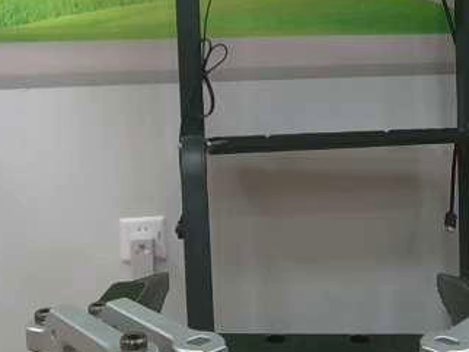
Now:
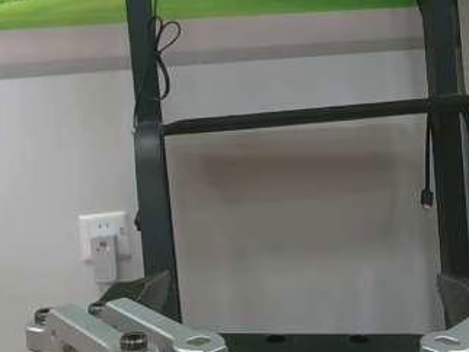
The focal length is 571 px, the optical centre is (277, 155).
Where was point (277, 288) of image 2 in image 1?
[302, 296]
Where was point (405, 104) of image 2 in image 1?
[436, 133]
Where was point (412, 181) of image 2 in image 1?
[437, 203]
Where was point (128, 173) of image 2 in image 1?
[168, 181]
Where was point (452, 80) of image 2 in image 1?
out of view
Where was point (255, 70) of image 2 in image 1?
[292, 88]
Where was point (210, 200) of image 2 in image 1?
[243, 209]
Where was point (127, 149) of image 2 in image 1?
[170, 159]
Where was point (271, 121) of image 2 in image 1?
[311, 145]
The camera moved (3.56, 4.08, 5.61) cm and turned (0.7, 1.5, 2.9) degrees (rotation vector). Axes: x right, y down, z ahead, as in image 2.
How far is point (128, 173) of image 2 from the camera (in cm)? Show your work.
Match in image 1: (168, 181)
Lens distortion: small
Without the rotation = (168, 181) rotated by (-0.7, -1.5, -2.9) degrees = (154, 194)
Parallax in x = 154 - 128 = 26 px
Pixels from centre = 154 - 277 = -123 px
Depth = (focal length * move right - pixels from centre * move ahead) / parallax = (571 * 3.56 - (-123) * 5.61) / 26 = (2032.76 - (-690.03)) / 26 = 2722.79 / 26 = 104.7 cm
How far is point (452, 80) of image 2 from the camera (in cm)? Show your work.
Match in image 1: out of view, so can't triangulate
Estimated depth ~ 99.9 cm
